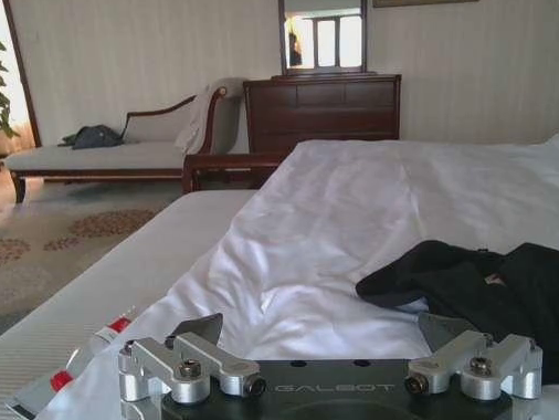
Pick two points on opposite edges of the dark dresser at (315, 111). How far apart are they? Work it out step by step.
Physical size ≈ 112.8 cm
Edges: (247, 116), (399, 105)
Apparent size = √((399 − 247)² + (116 − 105)²) = 152 px
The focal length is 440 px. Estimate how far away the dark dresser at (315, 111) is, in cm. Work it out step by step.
Depth = focal length × physical size ÷ apparent size = 440 × 112.8 ÷ 152 = 326.5 cm
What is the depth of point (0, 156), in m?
4.821
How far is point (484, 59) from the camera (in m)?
3.384
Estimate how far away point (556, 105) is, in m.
3.422
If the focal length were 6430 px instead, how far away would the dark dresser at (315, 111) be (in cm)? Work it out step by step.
Depth = focal length × physical size ÷ apparent size = 6430 × 112.8 ÷ 152 = 4771.7 cm
